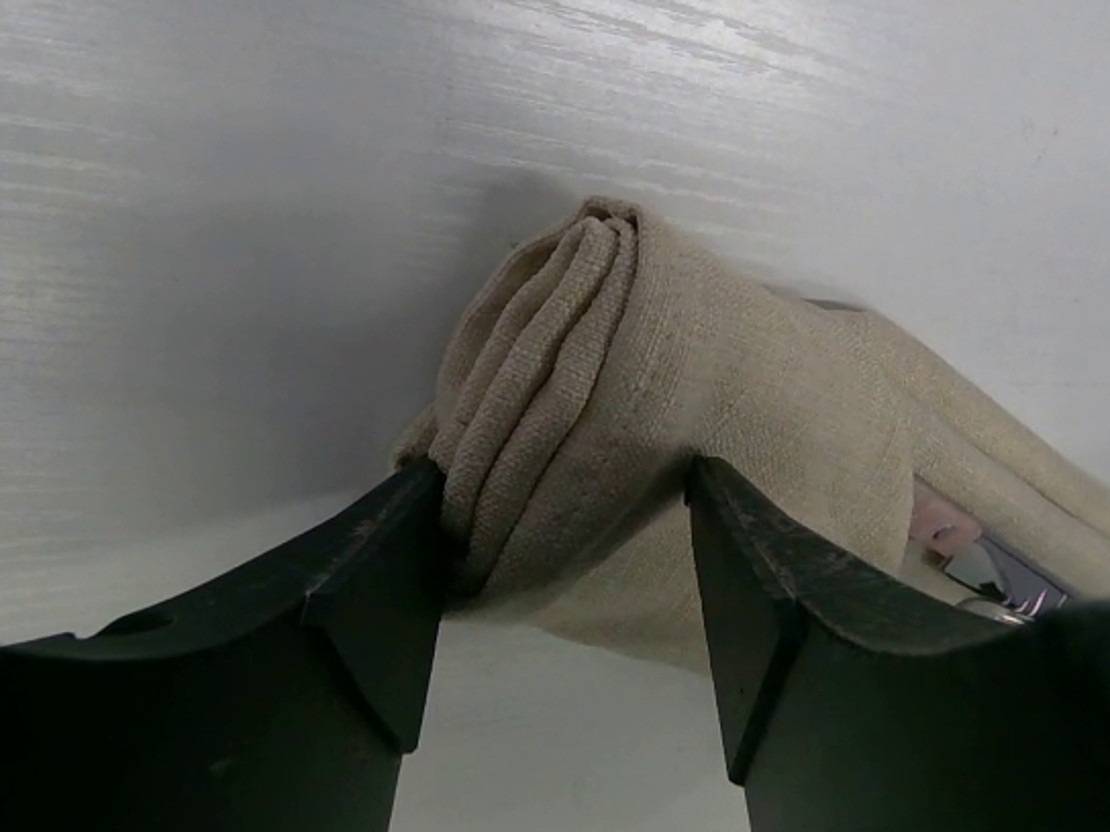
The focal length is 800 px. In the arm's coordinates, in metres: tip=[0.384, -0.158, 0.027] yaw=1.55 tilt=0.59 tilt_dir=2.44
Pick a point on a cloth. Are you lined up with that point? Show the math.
Cloth: pixel (613, 355)
Where the gripper would land: (572, 469)
Offset right in the picture ≈ 0.003 m
Offset up in the picture ≈ 0.027 m
Picture right, in the arm's axes = (cos(yaw), sin(yaw)) = (cos(1.55), sin(1.55)) = (0.021, 1.000)
Picture up, in the arm's axes = (-sin(yaw), cos(yaw)) = (-1.000, 0.021)
Move = offset right × picture right + offset up × picture up = 0.003 × (0.021, 1.000) + 0.027 × (-1.000, 0.021) = (-0.027, 0.004) m
Goal = tip + move = (0.384, -0.158) + (-0.027, 0.004) = (0.357, -0.154) m
Length of the move = √((-0.027)² + 0.004²) = 0.027 m
Lined up (within 0.02 m)? 0.027 ≥ 0.02, so no
